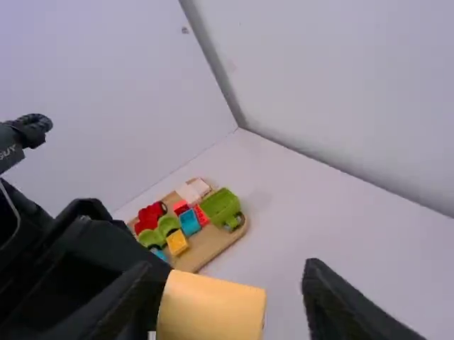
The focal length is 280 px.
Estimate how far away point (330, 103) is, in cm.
46.9
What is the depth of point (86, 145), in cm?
67.2
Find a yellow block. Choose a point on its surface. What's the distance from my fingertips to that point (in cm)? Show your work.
Where the fingertips would meet: at (229, 275), depth: about 9.5 cm
Yellow block: at (211, 312), depth: about 8.3 cm
Ahead = object depth - fingertip depth = 8.3 - 9.5 = -1.2 cm
Right of the fingertips: about -0.6 cm
Down from the fingertips: about 0.7 cm
Total distance = sqrt(ahead^2 + right^2 + down^2) = sqrt((-1.2)^2 + (-0.6)^2 + 0.7^2) = 1.5 cm
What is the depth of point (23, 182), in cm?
63.7
